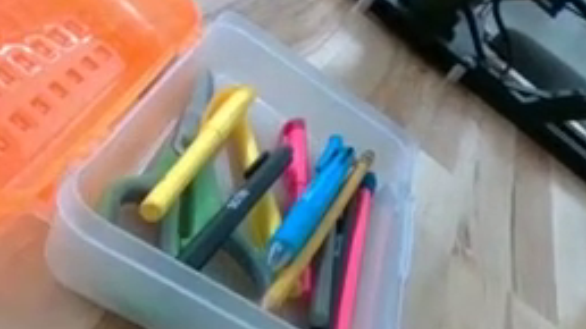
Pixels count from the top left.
In the real scene, the point at column 264, row 207 and the point at column 421, row 250 are separated by 128 millimetres, point to point.
The point at column 264, row 207 appears at a camera distance of 337 millimetres.
The distance between the lens and the point at column 373, row 14 is 713 millimetres.
